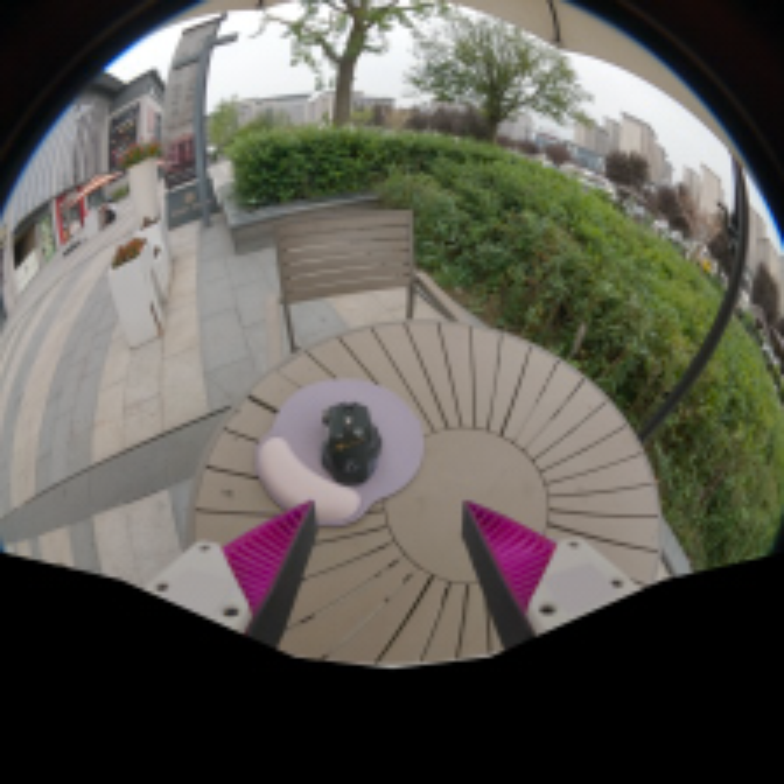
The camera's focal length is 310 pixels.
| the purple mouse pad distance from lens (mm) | 389 |
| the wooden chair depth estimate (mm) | 961 |
